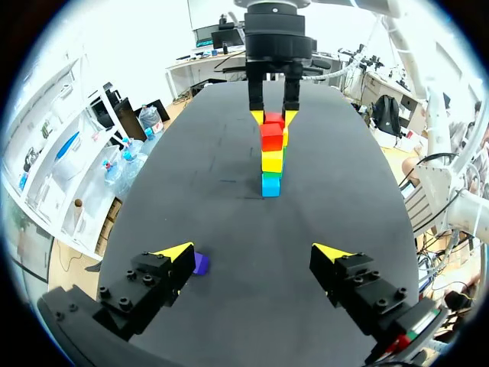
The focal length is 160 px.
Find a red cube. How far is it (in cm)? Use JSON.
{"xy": [270, 131], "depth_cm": 21.5}
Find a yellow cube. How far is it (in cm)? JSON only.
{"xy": [272, 160], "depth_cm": 23.0}
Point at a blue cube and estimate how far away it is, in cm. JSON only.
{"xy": [270, 183], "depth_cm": 27.2}
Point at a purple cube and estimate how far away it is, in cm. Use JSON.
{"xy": [201, 260], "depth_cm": 20.4}
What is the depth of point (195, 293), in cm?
19.8
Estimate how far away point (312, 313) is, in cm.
17.0
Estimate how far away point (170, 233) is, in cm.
25.9
